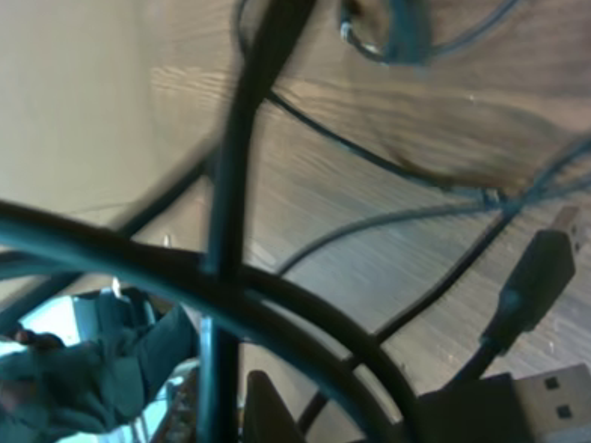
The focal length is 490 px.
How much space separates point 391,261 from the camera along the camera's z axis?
0.293 meters

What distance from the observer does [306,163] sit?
1.186ft

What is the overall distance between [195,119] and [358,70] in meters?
0.346

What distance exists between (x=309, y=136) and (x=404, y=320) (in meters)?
0.141

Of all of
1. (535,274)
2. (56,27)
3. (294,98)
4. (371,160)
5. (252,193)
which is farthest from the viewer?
(56,27)

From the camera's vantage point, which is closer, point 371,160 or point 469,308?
point 469,308

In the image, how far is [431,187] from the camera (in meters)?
0.252

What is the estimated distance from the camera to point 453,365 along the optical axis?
0.263m

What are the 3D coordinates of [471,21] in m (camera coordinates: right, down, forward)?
(0.073, -0.084, 0.212)

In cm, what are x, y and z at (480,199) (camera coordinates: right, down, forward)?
(8.1, -1.0, 22.7)

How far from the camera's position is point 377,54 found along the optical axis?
0.268 metres

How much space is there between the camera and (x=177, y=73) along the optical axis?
0.620 metres

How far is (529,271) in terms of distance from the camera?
0.439ft

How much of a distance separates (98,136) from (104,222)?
15.0 cm

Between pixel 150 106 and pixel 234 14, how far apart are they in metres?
0.432

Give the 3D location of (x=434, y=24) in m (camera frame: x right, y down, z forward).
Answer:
(0.063, -0.090, 0.230)

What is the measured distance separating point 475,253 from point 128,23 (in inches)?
28.02

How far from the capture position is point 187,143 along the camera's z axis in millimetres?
637

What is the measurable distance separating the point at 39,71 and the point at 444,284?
2.325 feet

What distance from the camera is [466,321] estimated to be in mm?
250

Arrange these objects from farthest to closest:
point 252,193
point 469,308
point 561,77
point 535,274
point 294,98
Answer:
point 252,193, point 294,98, point 469,308, point 561,77, point 535,274

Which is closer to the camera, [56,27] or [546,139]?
[546,139]
